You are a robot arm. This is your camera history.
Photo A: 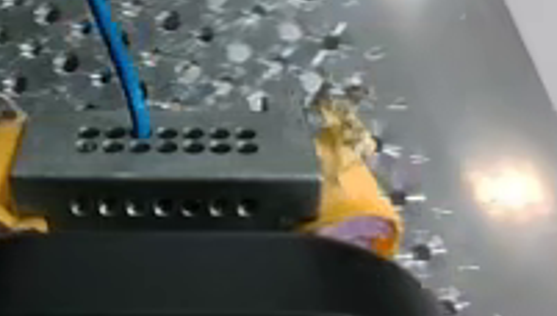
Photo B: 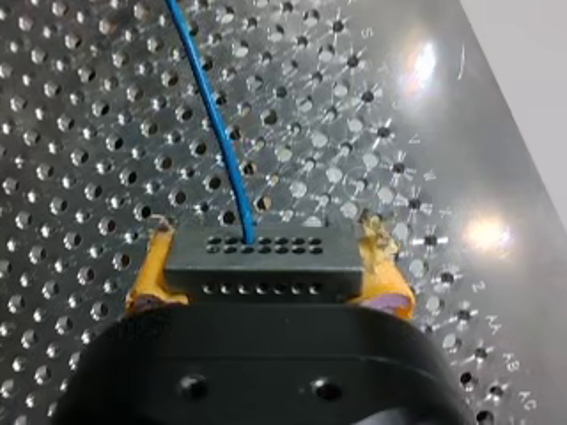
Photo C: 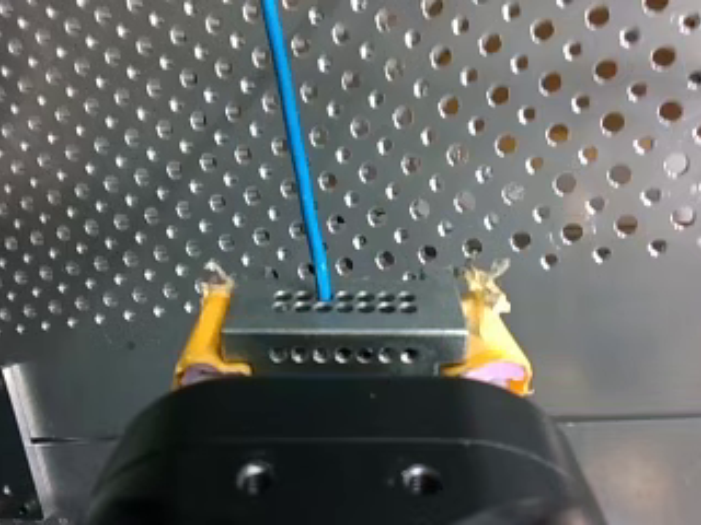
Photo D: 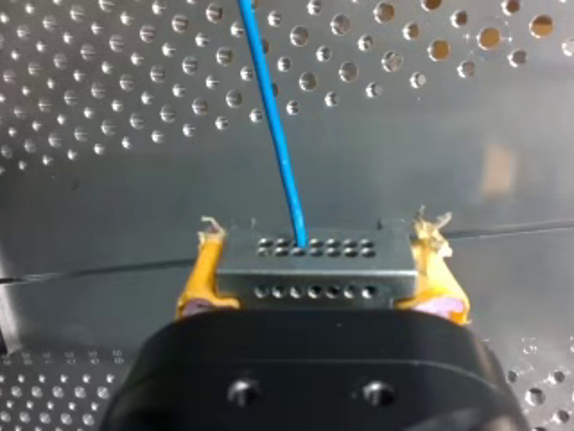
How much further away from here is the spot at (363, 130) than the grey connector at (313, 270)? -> The spot at (363, 130) is farther by 13.2cm.
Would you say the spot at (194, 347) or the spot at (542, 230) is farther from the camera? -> I'd go with the spot at (542, 230).
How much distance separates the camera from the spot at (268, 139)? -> The depth is 26.5cm.
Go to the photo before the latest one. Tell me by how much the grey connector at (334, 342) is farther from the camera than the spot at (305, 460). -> 3.7cm, approximately.
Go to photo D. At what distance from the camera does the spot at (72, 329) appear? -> About 35.1cm.
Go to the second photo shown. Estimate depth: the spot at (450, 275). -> Looks like 26.8cm.
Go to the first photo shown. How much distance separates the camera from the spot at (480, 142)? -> Maybe 30.2cm.
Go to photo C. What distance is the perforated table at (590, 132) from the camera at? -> That's 25.7cm.
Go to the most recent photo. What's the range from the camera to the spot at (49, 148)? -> 32.1cm.
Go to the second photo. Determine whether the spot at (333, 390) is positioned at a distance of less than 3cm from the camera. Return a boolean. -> False
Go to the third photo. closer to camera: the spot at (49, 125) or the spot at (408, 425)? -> The spot at (408, 425) is closer.
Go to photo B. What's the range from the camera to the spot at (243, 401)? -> The depth is 7.0cm.
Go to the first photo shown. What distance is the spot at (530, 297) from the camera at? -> Somewhere near 30.0cm.
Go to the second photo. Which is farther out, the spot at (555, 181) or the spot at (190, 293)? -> the spot at (555, 181)
